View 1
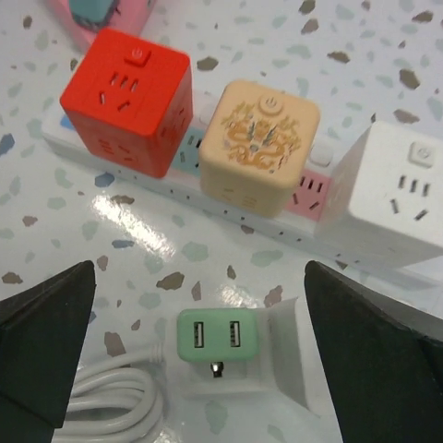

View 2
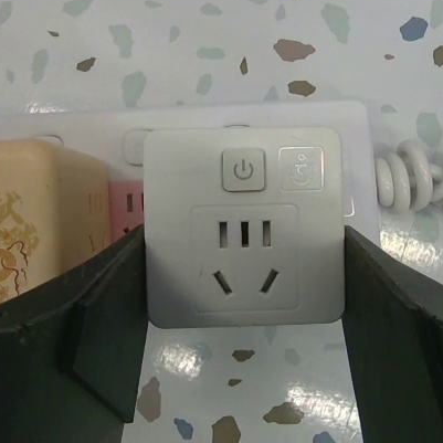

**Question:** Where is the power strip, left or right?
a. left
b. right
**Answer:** a.

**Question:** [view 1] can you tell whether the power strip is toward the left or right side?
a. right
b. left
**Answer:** a.

